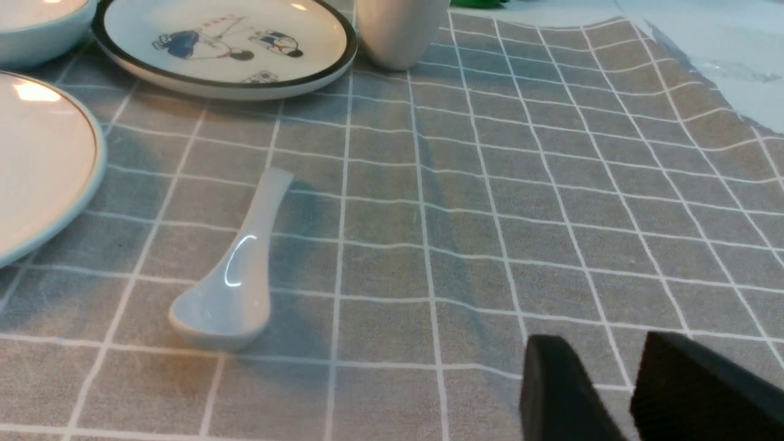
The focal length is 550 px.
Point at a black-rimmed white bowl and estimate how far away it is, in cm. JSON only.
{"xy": [227, 49], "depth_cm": 43.2}
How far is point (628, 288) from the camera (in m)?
0.328
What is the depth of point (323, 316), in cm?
27.3
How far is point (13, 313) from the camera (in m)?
0.243
